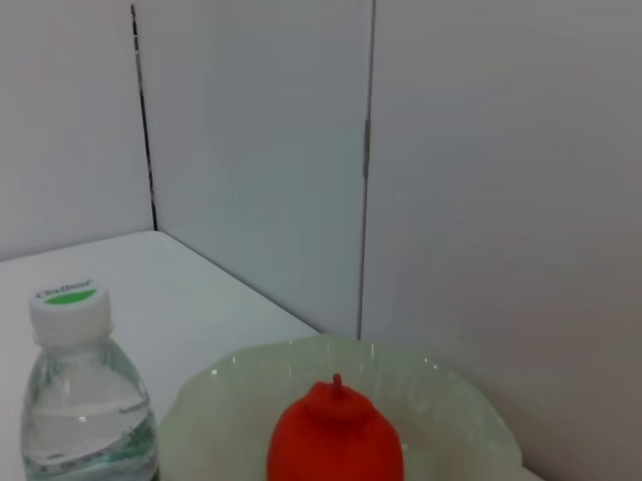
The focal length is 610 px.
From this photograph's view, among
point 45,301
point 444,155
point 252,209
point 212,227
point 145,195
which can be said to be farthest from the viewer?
point 145,195

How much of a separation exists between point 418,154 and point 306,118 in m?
0.130

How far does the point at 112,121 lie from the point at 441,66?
489mm

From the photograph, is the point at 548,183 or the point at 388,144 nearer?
the point at 548,183

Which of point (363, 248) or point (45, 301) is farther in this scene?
point (363, 248)

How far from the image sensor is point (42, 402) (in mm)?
268

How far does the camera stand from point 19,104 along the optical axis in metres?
0.685

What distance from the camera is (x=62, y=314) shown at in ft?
0.825

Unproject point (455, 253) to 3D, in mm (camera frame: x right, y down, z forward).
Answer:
(92, 8, 434)

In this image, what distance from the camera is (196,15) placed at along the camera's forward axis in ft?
2.033

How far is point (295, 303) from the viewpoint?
61.7 centimetres

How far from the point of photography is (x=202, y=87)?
650mm

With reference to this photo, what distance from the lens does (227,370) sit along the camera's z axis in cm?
43.4

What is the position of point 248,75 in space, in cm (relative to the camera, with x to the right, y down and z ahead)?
(-7.5, -15.8, 57.7)

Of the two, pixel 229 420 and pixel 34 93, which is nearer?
pixel 229 420

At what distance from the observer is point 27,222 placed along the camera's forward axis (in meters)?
0.735

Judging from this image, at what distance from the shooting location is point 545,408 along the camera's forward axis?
40.6 centimetres

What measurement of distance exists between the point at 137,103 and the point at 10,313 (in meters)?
0.300

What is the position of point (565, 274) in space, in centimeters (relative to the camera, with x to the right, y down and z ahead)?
(14.4, 2.0, 37.2)

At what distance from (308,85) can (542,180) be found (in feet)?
0.742

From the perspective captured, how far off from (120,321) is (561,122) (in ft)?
1.459

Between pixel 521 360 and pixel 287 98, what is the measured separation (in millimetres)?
295

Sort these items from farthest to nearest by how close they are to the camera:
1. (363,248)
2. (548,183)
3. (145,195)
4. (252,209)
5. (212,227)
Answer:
1. (145,195)
2. (212,227)
3. (252,209)
4. (363,248)
5. (548,183)
